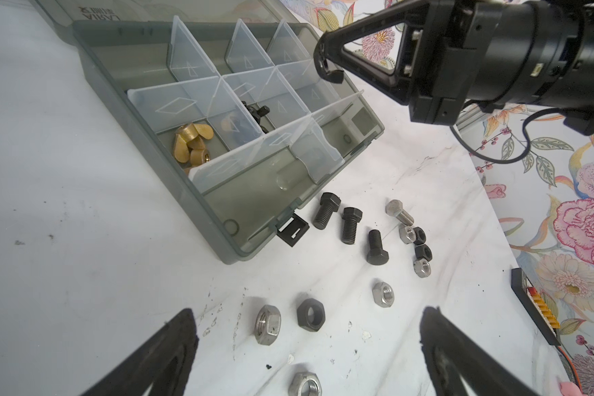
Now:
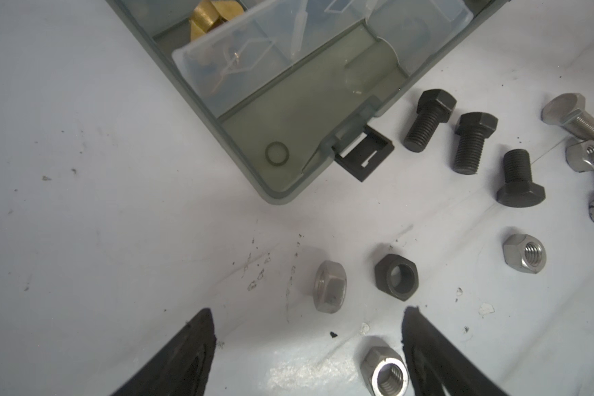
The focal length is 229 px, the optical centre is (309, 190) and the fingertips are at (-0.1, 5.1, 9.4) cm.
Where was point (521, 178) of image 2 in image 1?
[377, 246]
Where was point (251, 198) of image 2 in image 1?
[210, 260]
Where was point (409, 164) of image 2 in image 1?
[317, 237]
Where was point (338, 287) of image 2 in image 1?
[276, 321]
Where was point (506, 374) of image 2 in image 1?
[381, 382]
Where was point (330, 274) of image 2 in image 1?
[270, 313]
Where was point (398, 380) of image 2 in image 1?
[316, 393]
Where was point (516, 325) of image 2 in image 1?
[383, 345]
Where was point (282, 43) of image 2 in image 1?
[243, 160]
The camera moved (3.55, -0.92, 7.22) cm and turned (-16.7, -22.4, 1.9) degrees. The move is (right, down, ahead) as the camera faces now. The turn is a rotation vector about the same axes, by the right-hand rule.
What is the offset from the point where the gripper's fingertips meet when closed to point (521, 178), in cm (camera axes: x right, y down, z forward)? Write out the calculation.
Match in image 1: (377, 246)
Lens distortion: small
With the camera's turn undone = (377, 246) rotated by (16.7, 22.4, -1.9) degrees = (491, 178)
Disparity in x = 491 - 521 = -30 px
Pixels from centre = 491 - 309 = 182 px
Depth = (focal length * move right - pixels from centre * move ahead) / disparity = (229 * 3.55 - 182 * 7.22) / (-30) = (812.95 - 1314.04) / (-30) = -501.09 / (-30) = 16.7 cm
Right of the camera = (x - centre x) * depth / focal length = (521 - 309) * 16.7 / 229 = 15.5 cm
Down from the camera = (y - centre y) * depth / focal length = (178 - 190) * 16.7 / 229 = -0.9 cm
Offset = (right, down, depth) - fingertips = (15.5, -0.9, 16.7) - (-0.1, 5.1, 9.4) = (15.6, -6.0, 7.3) cm
Is that point where the fingertips would close? no
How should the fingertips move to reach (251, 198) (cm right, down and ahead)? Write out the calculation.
Match in image 1: (210, 260)
Lens distortion: small
With the camera's turn undone = (210, 260) rotated by (16.7, 22.4, -1.9) degrees = (309, 189)
Disparity in x = 309 - 251 = 58 px
Pixels from centre = 309 - 309 = 0 px
Depth = (focal length * move right - pixels from centre * move ahead) / disparity = (229 * 3.55 - 0 * 7.22) / 58 = (812.95 - 0) / 58 = 812.95 / 58 = 14.0 cm
Right of the camera = (x - centre x) * depth / focal length = (251 - 309) * 14.0 / 229 = -3.5 cm
Down from the camera = (y - centre y) * depth / focal length = (198 - 190) * 14.0 / 229 = 0.5 cm
Offset = (right, down, depth) - fingertips = (-3.5, 0.5, 14.0) - (-0.1, 5.1, 9.4) = (-3.4, -4.6, 4.6) cm
Is that point where the fingertips would close? no
